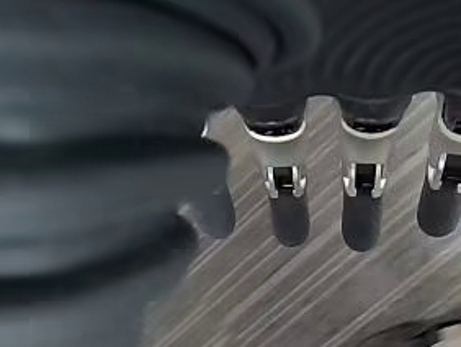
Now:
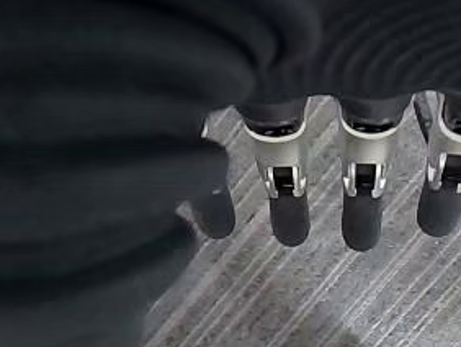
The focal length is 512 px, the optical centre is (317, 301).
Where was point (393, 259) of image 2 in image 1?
out of view
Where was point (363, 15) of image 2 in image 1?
on the gripper
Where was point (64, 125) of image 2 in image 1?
on the gripper
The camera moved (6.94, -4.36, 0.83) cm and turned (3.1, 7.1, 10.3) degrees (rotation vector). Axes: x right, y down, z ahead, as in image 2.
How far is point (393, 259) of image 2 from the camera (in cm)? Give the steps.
In image 1: out of view, so can't triangulate
Estimated depth ≈ 51.3 cm
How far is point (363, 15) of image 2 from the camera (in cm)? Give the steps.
In image 1: it moves with the camera, so can't triangulate
Estimated depth ≈ 7.1 cm
